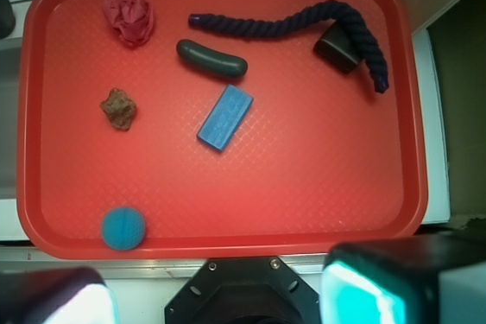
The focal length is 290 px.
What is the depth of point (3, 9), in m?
0.276
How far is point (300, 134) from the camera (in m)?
0.294
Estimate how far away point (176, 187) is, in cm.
28.7
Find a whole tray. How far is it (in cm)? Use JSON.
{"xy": [408, 145], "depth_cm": 28.7}
